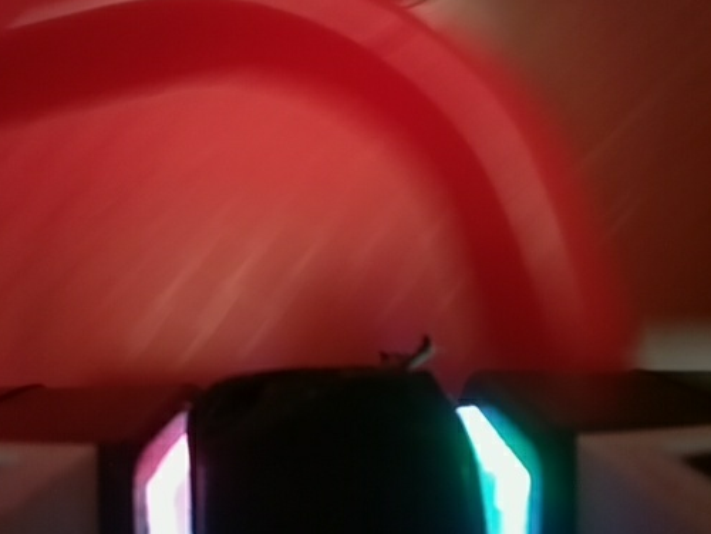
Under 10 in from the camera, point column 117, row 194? Yes
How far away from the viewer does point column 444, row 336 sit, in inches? 4.3
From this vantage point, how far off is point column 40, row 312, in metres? 0.096
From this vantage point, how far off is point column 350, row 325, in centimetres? 10.7
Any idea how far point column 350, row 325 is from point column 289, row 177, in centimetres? 3.7
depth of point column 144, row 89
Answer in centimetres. 10.5
